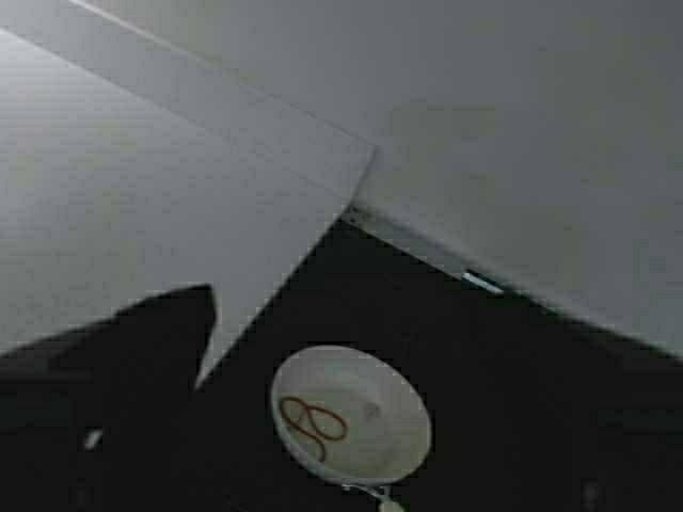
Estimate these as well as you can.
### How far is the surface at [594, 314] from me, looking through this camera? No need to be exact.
Approximately 97 centimetres.

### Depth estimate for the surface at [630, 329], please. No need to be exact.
Approximately 97 centimetres.

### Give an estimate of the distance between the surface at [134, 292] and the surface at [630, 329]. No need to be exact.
I'd say 66 centimetres.

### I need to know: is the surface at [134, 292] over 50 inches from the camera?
Nope

